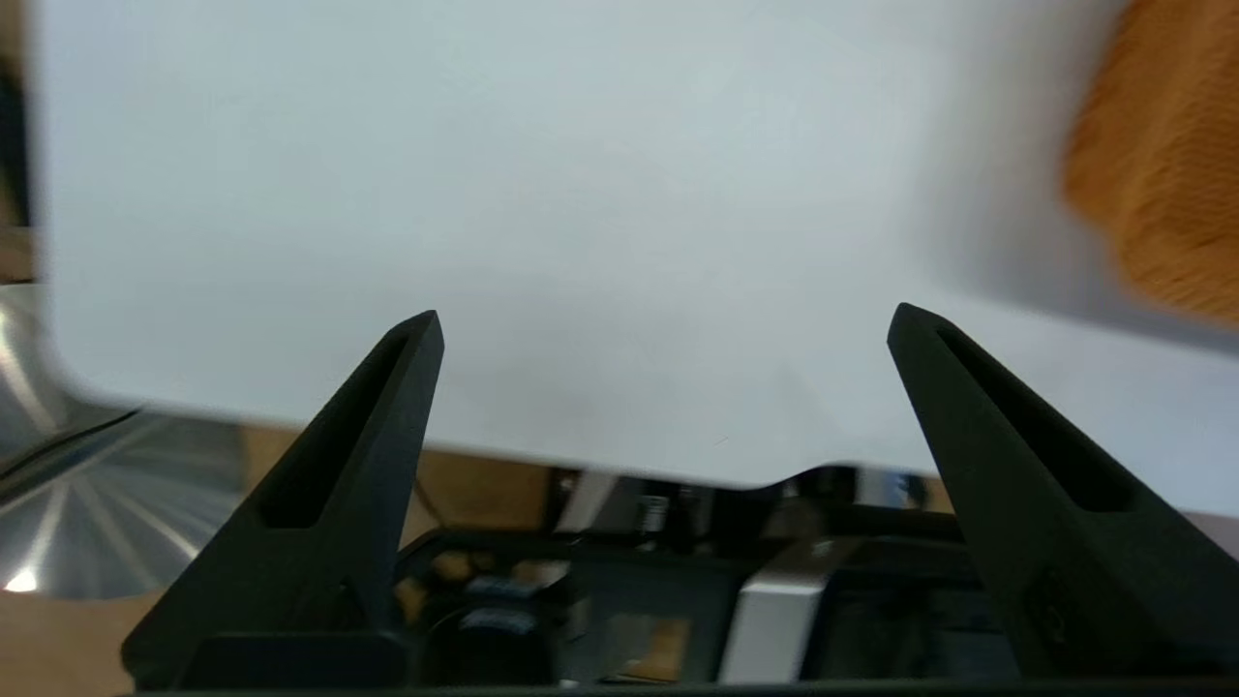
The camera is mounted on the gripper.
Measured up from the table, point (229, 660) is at 29.1 cm.
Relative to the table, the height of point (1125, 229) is 6.6 cm.
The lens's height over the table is 34.3 cm.
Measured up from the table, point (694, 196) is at 0.0 cm.
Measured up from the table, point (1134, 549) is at 28.6 cm.
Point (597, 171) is 0.0 cm above the table.
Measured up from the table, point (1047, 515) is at 27.7 cm.
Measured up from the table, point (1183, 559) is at 28.8 cm.
